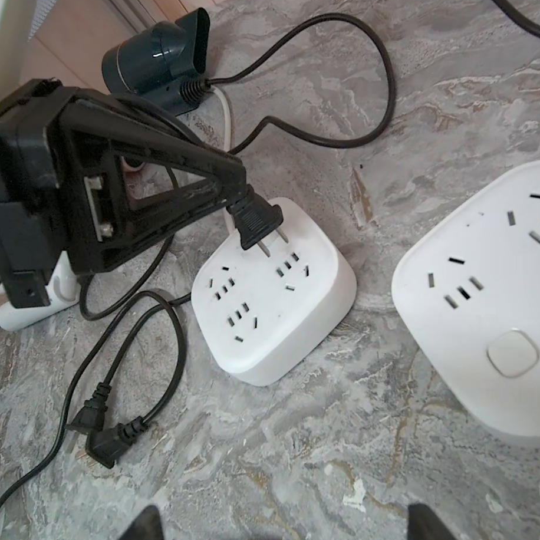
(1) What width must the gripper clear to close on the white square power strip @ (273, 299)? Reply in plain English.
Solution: I'd put it at 3.8 inches.
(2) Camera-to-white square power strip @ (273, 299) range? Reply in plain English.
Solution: 9.3 inches from the camera.
